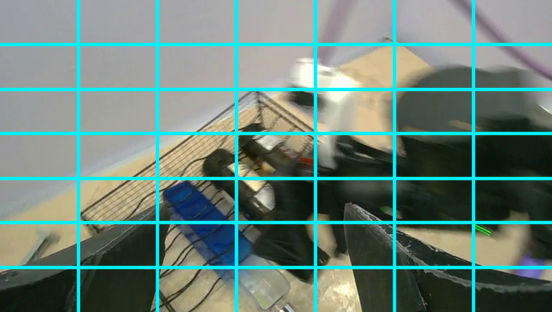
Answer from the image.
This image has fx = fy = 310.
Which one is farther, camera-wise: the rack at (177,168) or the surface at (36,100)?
The rack at (177,168)
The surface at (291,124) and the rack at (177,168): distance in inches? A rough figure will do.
11 in
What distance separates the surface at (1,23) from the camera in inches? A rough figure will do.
18 in
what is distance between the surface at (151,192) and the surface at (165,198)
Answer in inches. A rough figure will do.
4 in
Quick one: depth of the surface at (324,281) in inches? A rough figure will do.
21 in
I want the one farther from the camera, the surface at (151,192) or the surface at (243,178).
The surface at (151,192)
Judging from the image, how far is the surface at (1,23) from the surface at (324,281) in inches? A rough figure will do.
25 in
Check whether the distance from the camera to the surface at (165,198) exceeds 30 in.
Nope
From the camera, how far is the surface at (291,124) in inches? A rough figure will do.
29 in
